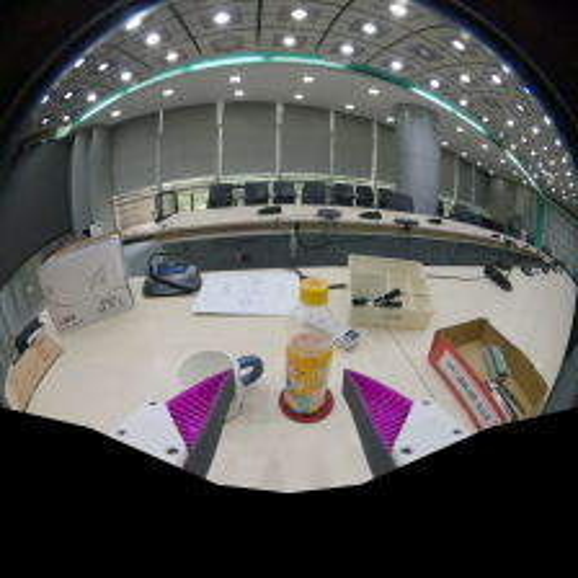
[request] If one sentence says the cardboard box near column 455, row 354 is not left of centre and another says the cardboard box near column 455, row 354 is not right of centre, which sentence is wrong, the first or the second?
A: the second
B: the first
[reply] A
[request] Turning the picture 90 degrees clockwise into portrait, which half would hold the cardboard box near column 455, row 354, the bottom or top?
A: top
B: bottom
[reply] B
